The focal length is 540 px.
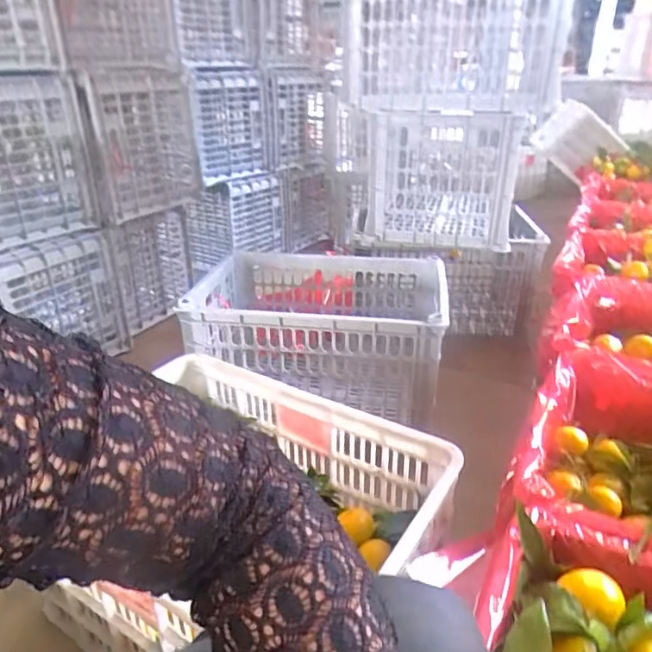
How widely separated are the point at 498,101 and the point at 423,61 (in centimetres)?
24.9

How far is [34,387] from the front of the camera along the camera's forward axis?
0.178 m

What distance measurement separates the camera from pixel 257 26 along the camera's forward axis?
211.4 cm

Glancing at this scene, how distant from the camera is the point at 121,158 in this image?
4.627 feet

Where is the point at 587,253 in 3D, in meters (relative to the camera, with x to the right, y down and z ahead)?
(0.711, -0.198, 1.461)

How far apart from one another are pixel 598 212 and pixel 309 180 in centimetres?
115.7

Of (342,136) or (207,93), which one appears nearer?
(207,93)

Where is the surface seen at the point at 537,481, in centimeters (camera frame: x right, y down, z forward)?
(22.8, 16.8, 58.0)

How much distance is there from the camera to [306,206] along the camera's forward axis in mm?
2495

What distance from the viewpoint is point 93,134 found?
1.346 meters

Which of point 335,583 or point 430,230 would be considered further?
point 430,230

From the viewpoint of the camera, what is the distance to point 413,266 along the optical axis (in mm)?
1278

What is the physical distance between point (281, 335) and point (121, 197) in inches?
27.97

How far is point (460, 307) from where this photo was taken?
1672mm

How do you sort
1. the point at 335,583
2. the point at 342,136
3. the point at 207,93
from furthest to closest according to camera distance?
1. the point at 342,136
2. the point at 207,93
3. the point at 335,583

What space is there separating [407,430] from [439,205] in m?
1.026

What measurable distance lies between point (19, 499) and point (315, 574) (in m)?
0.124

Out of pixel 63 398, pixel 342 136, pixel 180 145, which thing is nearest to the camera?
pixel 63 398

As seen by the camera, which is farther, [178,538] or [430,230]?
[430,230]

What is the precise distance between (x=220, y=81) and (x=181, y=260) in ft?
2.371

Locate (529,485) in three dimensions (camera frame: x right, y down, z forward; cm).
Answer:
(21.7, 17.0, 57.5)

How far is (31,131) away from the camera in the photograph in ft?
4.096

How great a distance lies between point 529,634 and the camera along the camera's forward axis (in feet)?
1.358
